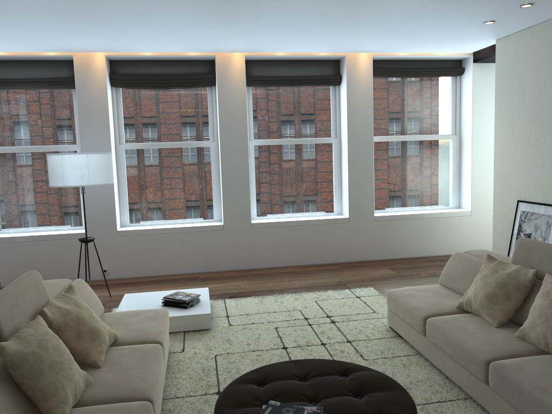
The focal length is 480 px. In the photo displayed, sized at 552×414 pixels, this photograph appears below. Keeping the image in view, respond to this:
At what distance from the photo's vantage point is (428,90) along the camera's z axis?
24.4 feet

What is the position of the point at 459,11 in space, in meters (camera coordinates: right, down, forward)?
(1.84, -1.95, 4.78)

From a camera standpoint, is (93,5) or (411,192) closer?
(93,5)

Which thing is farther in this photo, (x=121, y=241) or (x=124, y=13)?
(x=121, y=241)

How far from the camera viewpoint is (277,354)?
12.8 ft

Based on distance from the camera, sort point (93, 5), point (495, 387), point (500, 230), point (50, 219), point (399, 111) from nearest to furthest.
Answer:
point (495, 387) → point (93, 5) → point (500, 230) → point (50, 219) → point (399, 111)

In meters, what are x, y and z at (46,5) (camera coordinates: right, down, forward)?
(-2.00, -1.76, 4.16)

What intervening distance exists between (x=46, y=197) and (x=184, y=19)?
343 centimetres

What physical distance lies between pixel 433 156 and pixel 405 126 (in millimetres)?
650

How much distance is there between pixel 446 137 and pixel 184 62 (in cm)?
415

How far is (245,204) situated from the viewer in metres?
6.77

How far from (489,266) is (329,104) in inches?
163

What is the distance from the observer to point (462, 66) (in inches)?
292

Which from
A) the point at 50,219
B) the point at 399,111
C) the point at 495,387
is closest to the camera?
the point at 495,387

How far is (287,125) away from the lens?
23.4 feet

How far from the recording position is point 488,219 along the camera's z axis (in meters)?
7.44

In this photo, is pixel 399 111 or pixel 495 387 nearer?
pixel 495 387

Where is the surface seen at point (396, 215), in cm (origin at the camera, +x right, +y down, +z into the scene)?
(181, 13, 717)

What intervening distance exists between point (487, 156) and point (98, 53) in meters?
5.79

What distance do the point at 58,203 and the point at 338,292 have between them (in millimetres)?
4069

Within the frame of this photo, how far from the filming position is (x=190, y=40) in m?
5.58

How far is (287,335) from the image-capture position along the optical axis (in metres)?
4.29

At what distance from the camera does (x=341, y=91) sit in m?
7.09
